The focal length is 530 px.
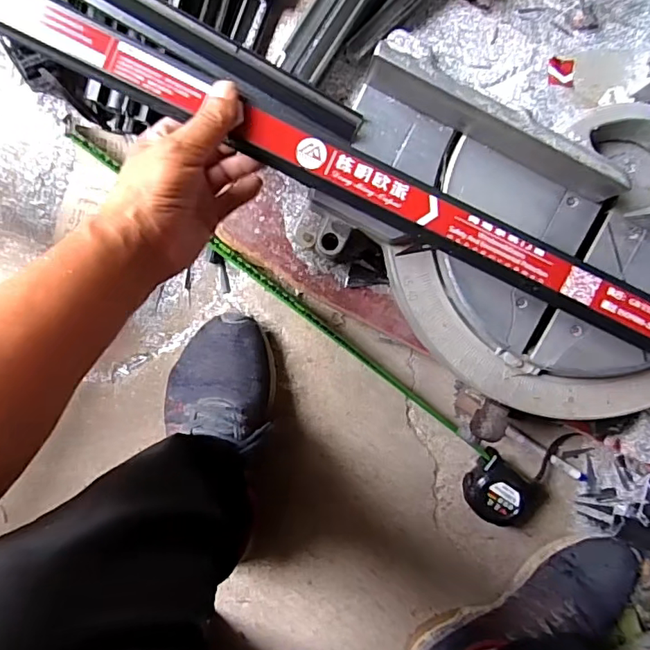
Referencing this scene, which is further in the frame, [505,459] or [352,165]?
[505,459]

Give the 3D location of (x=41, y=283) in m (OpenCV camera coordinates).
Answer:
(-0.163, -0.024, 0.302)

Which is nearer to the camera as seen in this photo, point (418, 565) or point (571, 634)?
point (571, 634)

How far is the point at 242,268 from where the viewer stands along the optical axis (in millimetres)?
560

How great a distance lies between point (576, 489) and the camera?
61.1cm

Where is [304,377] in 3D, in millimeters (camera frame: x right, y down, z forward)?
(-23, 59, 589)

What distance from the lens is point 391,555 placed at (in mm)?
622

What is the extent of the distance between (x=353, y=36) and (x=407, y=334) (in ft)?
0.97

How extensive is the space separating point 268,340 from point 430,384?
18.8cm

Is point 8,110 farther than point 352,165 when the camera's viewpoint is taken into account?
Yes

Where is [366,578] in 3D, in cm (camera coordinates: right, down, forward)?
(4.9, 30.0, 62.5)

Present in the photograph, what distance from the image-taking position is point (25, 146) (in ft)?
1.82

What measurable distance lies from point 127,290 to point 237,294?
0.23 m

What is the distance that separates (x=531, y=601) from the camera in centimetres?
57.0

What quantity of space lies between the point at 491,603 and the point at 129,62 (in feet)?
2.17

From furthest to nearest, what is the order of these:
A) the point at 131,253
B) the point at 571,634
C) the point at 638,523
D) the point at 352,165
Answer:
the point at 638,523 → the point at 571,634 → the point at 352,165 → the point at 131,253

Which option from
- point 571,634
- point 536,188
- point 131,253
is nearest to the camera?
point 131,253

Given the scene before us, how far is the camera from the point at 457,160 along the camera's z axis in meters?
0.46

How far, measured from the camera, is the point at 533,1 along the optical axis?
526 mm

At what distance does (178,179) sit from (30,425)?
0.18 metres

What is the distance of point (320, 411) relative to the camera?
595mm

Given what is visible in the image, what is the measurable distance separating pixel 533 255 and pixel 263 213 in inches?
10.47

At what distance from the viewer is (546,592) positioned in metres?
0.57
